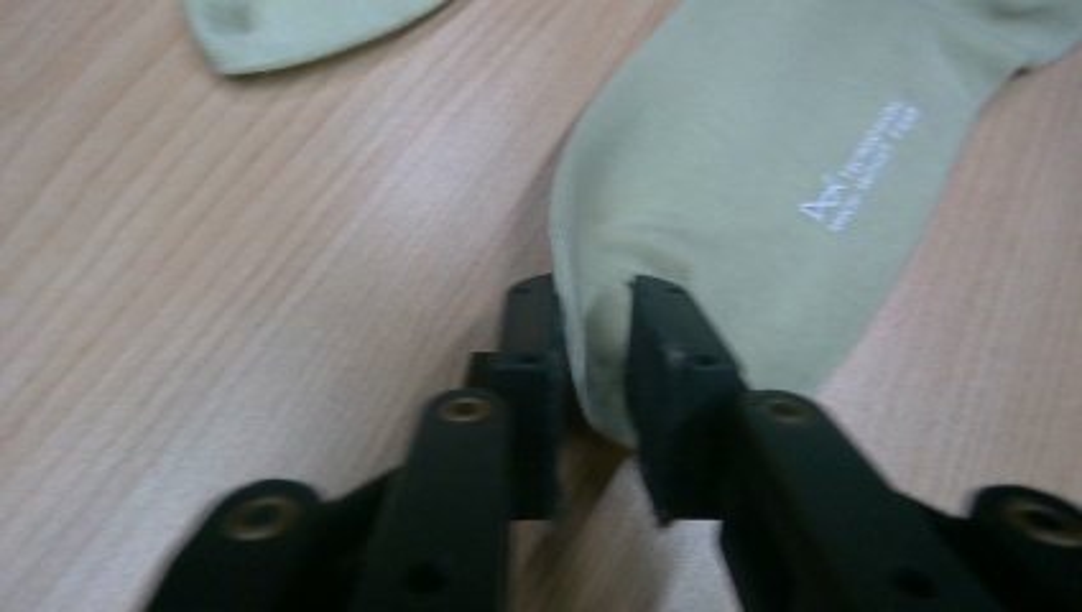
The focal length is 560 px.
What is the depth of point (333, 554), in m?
0.061
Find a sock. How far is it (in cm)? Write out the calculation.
Location: (764, 146)
Edge pixels: (630, 61), (901, 261)
Apparent span = √((901 − 630)² + (261 − 61)²) = 337 px
True span ≈ 7.7 cm
Depth = focal length × true span / apparent span = 560 × 7.7 / 337 = 12.8 cm
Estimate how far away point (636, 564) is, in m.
0.101
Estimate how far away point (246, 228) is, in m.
0.119
